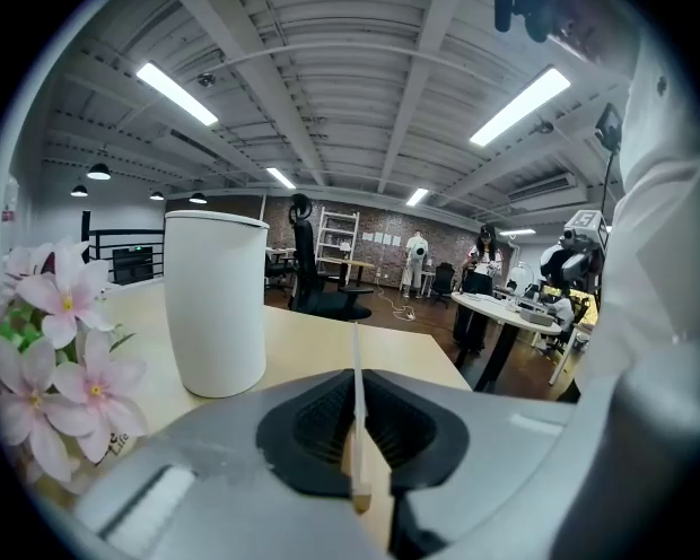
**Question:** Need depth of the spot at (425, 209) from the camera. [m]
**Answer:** 4.39

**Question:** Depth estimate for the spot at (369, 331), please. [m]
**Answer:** 0.44

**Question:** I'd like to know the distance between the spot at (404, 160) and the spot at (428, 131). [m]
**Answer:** 0.97

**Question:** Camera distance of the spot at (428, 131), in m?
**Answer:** 1.87

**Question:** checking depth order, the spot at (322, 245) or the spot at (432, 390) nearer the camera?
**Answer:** spot at (432, 390)

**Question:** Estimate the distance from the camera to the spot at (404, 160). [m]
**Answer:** 2.82

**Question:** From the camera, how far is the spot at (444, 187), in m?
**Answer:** 3.45

